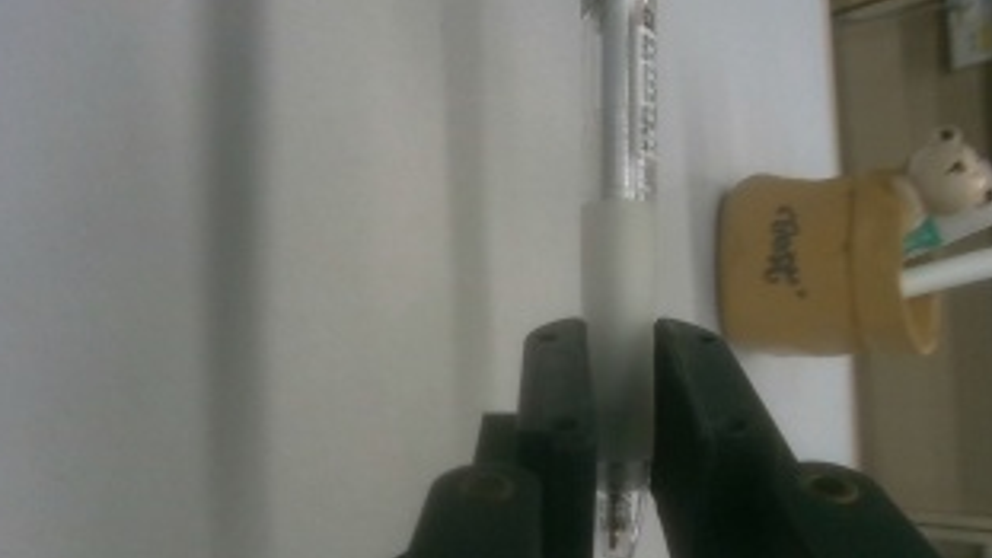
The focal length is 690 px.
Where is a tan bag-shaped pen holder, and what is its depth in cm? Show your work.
Location: (808, 234)
Opposite edges: (719, 263), (901, 263)
Span in the image = 901 - 719 = 182 px
Physical span ≈ 7.1 cm
Distance = focal length * physical span / span in the image = 690 * 7.1 / 182 = 26.9 cm
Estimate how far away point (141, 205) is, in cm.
12.0
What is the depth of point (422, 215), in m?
0.171
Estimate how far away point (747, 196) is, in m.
0.297
